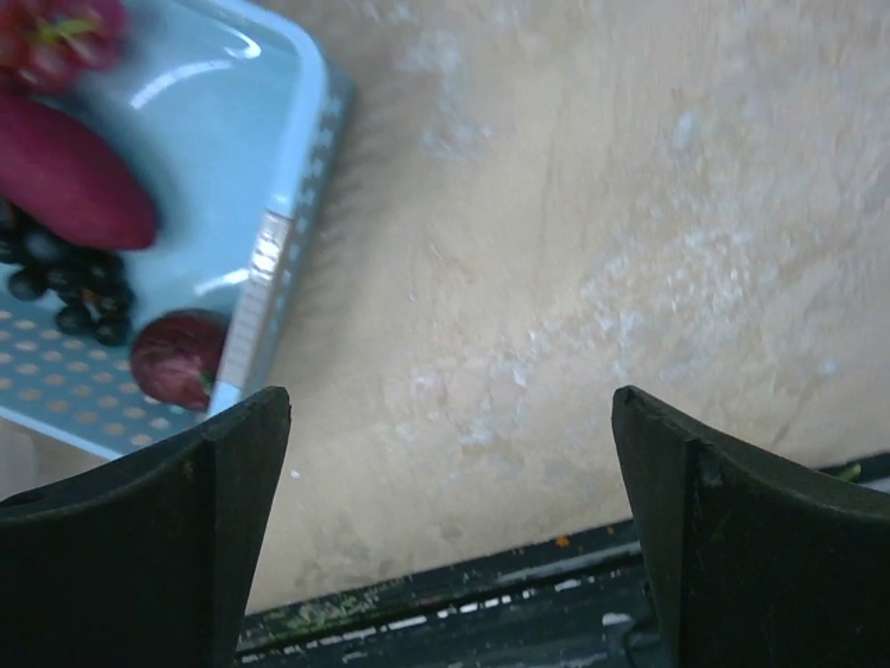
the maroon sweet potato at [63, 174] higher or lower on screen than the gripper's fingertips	higher
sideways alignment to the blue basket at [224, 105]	5 inches left
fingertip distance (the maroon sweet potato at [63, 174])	9 inches
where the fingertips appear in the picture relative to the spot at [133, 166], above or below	below
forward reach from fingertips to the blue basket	7 inches
